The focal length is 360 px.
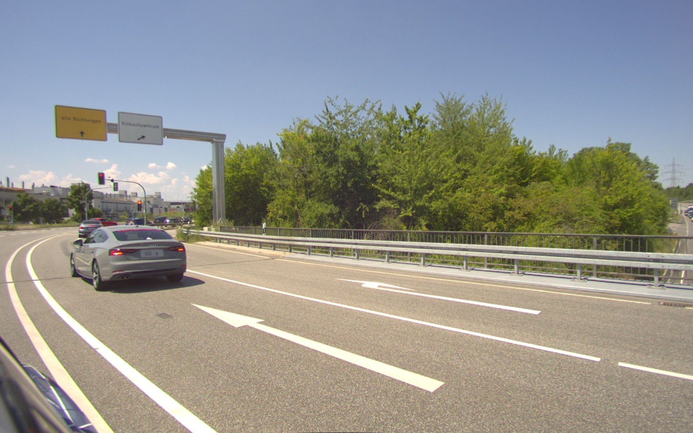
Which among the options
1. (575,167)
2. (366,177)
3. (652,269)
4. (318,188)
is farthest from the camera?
(575,167)

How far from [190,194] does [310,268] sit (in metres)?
25.1

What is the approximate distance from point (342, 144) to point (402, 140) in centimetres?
449

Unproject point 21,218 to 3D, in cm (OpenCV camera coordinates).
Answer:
(-5776, 63, 6512)

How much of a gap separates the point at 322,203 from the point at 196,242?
15.3 m

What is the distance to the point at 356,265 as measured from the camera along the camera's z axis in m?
11.6

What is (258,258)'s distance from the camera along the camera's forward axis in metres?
14.1

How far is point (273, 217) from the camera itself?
2772 centimetres

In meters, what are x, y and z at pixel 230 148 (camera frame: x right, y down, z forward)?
(-9.81, -5.73, 31.91)

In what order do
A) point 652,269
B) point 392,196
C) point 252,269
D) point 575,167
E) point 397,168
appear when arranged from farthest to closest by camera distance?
point 575,167 > point 392,196 > point 397,168 > point 252,269 > point 652,269

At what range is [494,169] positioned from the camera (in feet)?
81.3

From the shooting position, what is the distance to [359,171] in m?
21.9

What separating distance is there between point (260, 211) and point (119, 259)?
27198 millimetres

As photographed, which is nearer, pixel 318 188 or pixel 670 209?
pixel 318 188

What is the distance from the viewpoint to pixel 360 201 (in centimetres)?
2386

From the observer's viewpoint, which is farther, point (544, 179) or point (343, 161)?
point (544, 179)

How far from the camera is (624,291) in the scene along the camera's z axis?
23.1 ft

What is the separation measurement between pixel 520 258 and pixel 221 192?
77.5 ft

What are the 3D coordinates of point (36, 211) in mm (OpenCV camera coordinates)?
(-56547, -664, 66906)

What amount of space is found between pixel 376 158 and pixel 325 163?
317 centimetres

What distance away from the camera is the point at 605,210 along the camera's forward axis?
89.9 feet

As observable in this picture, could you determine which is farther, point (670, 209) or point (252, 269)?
point (670, 209)

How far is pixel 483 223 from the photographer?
23.9m
